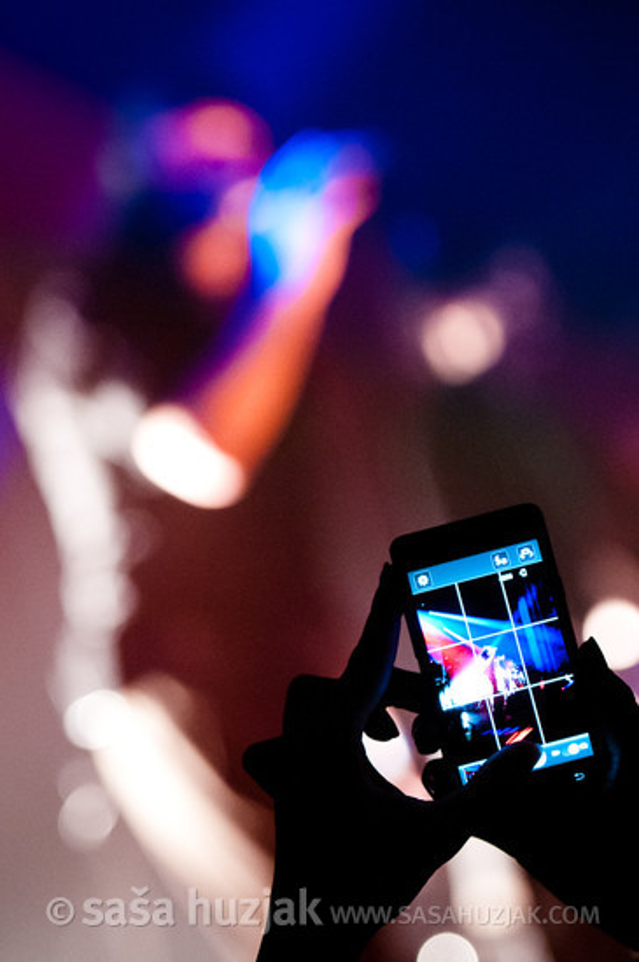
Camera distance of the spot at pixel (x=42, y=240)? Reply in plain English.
The distance from the camera to the spot at pixel (x=42, y=240) is 78.9 cm.

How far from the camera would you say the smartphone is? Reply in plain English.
In camera coordinates, the smartphone has a depth of 65.3 cm.

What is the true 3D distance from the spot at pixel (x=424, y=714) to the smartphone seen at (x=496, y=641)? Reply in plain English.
The smartphone seen at (x=496, y=641) lies at a distance from the spot at pixel (x=424, y=714) of about 4.7 cm.

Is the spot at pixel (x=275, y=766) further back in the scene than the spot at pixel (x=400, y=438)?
Nope.

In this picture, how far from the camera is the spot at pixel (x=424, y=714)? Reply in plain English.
The camera is separated from the spot at pixel (x=424, y=714) by 65.5 cm.

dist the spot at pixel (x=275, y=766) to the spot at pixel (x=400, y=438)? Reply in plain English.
The actual distance between the spot at pixel (x=275, y=766) and the spot at pixel (x=400, y=438) is close to 21.6 cm.

